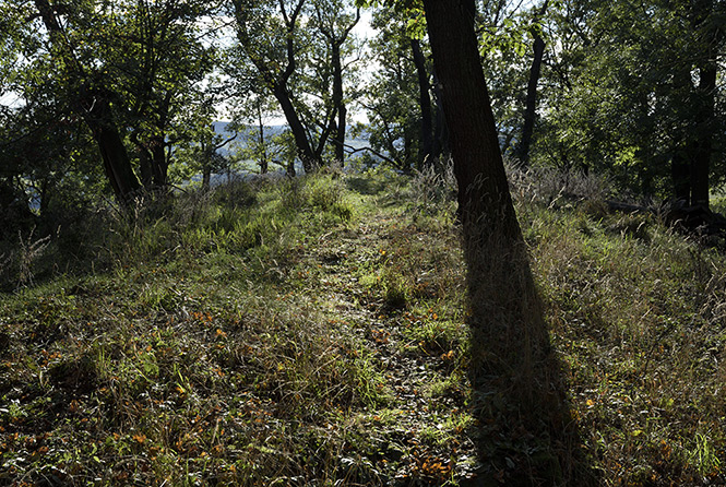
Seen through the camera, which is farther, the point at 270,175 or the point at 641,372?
the point at 270,175

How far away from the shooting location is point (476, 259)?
4.69 metres

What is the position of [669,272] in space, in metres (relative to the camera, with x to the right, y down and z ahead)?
(3.68, 0.35, 5.04)

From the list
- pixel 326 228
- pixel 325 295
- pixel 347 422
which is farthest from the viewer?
pixel 326 228

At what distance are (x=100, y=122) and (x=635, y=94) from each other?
1323cm

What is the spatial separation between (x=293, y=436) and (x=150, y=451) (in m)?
0.81

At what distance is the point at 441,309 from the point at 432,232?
6.62 ft

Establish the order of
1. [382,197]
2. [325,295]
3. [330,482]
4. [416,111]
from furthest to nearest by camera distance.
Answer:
1. [416,111]
2. [382,197]
3. [325,295]
4. [330,482]

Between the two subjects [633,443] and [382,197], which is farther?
[382,197]

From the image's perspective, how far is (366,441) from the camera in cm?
259

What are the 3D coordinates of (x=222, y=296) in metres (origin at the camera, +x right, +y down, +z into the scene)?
(-1.40, 0.53, 4.18)

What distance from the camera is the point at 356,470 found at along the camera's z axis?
241 cm

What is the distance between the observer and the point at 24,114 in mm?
7238

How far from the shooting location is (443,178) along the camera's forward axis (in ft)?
28.6

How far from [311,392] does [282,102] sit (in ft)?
42.8

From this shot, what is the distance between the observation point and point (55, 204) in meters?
10.4

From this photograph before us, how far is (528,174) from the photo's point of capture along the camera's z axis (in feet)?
31.7

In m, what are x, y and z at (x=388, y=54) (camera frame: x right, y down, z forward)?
(1.35, -10.17, 22.58)

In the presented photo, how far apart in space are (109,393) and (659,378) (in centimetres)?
392

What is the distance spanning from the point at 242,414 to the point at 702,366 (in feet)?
11.8

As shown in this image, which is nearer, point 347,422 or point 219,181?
point 347,422

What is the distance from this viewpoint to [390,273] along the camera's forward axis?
15.7 feet

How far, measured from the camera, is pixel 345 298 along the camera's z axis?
15.1ft
